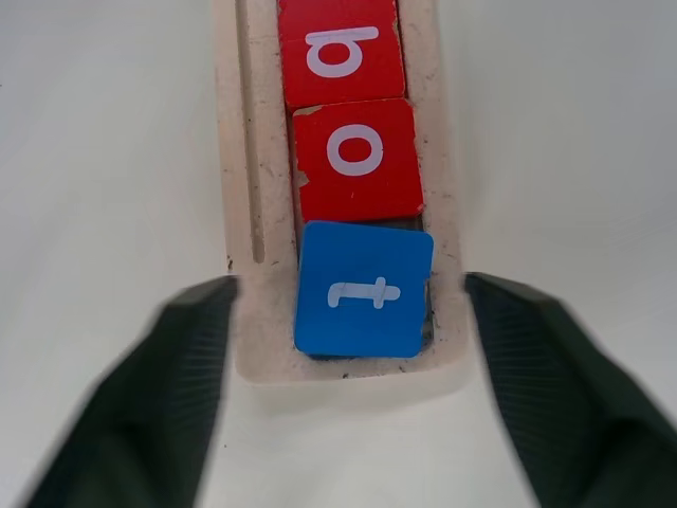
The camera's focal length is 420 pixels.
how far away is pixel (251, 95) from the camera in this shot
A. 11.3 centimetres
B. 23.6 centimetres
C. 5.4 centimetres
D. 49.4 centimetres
A
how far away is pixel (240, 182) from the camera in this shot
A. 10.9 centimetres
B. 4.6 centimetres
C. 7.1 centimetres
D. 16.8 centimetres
A
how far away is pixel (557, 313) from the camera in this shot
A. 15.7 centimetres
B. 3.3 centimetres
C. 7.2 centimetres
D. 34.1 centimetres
C
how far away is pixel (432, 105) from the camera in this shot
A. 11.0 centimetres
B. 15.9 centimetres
A
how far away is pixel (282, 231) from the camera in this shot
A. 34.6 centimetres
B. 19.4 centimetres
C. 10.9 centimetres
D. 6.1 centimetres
C
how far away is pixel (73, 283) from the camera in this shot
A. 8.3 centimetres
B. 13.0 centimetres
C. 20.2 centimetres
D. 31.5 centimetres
B
